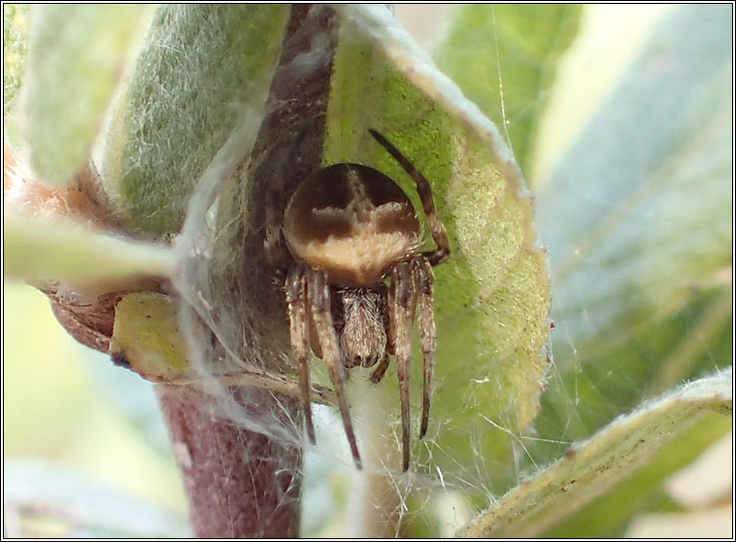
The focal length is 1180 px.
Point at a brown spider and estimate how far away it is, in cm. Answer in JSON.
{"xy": [353, 276], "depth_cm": 5.4}
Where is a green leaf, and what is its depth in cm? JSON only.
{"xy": [476, 227], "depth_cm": 4.6}
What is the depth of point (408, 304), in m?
0.05
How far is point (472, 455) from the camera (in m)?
0.06
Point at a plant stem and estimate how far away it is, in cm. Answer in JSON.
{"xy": [234, 467], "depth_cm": 5.3}
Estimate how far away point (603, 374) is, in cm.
6.3
